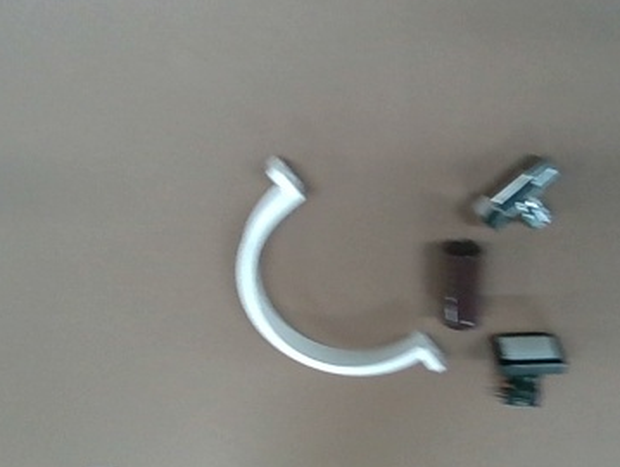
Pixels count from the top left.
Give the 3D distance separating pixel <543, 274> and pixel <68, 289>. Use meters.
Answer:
0.359
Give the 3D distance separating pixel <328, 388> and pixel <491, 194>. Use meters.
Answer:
0.205
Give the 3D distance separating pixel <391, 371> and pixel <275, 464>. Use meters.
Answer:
0.139
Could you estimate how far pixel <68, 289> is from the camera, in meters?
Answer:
0.519
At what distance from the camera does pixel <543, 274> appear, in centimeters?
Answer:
49.1
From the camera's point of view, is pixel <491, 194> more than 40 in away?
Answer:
no
